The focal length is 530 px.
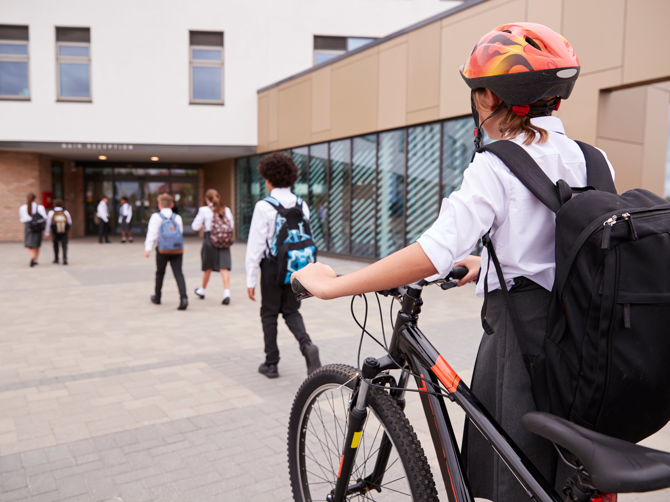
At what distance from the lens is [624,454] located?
103cm

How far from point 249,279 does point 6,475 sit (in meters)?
2.32

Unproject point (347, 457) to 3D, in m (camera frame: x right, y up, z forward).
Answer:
(0.04, -0.75, 1.91)

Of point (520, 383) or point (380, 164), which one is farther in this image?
point (380, 164)

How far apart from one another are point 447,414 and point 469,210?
698 mm

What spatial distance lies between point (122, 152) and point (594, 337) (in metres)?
20.5

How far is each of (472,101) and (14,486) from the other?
2.99 m

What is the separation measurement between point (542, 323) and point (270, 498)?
1.93 metres

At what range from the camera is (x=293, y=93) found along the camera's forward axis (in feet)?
52.8

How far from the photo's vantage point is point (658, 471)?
0.98 meters

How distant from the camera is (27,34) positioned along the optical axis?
18719mm

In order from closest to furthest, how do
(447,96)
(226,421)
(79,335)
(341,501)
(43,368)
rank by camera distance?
(341,501), (226,421), (43,368), (79,335), (447,96)

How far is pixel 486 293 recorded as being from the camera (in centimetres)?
152

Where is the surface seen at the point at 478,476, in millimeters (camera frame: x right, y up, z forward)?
(433, -679, 1588)

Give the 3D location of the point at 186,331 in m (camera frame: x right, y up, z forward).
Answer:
(-1.79, -0.97, 6.33)

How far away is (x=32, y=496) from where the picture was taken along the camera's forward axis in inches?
106

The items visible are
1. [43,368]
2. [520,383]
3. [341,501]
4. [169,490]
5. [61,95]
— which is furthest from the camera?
[61,95]

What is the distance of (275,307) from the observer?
15.2 ft

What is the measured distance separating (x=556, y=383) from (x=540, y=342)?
139 mm

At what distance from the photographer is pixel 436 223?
1307 mm

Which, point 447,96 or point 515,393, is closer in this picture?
point 515,393

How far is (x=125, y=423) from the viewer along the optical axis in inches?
143
